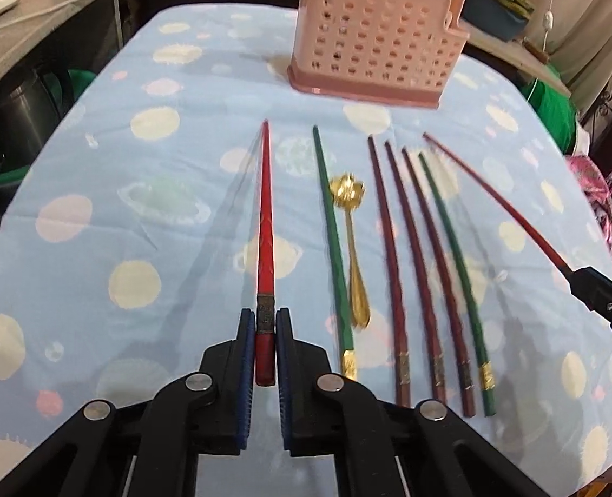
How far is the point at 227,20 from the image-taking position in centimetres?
40.5

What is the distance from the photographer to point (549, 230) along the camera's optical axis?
0.30m

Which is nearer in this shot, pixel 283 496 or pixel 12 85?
pixel 283 496

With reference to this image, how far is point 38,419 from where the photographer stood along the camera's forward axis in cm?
12.8

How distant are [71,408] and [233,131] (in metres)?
0.25

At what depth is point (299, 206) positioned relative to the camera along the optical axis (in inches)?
9.65

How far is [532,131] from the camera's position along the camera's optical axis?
418 millimetres

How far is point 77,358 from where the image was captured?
0.509 ft

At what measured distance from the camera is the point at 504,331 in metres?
0.23

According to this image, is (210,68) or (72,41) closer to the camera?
(210,68)

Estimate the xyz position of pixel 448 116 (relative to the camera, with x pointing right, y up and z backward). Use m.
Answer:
(0.180, 0.158, -0.359)

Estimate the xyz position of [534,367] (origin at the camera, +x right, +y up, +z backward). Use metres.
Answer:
(0.192, -0.099, -0.214)

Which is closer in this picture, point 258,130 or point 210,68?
point 258,130

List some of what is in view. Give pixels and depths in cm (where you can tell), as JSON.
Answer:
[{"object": "pink perforated holder", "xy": [372, 42], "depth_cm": 27.8}, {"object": "red chopstick", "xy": [264, 225]}, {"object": "green chopstick", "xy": [331, 247], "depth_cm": 23.1}]

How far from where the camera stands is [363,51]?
287 mm

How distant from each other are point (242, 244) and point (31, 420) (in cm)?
18.4

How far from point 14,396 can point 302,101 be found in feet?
1.15

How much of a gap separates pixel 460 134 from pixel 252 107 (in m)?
0.24
